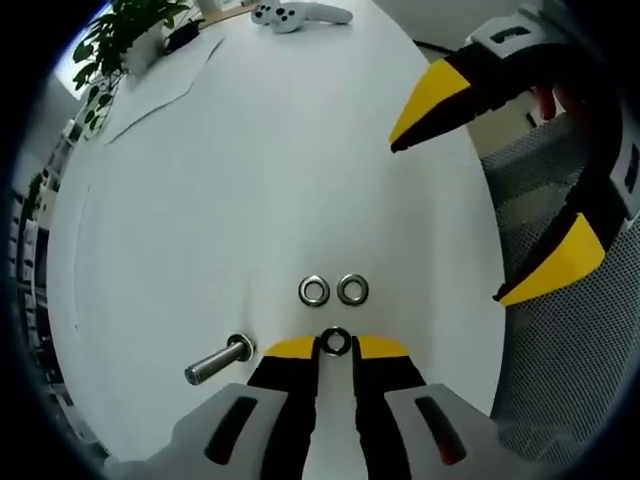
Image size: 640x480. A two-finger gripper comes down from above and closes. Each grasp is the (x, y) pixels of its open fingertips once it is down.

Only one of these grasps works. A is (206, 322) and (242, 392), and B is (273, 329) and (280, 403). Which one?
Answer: A

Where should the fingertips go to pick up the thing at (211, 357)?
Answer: [[208, 334], [239, 382]]

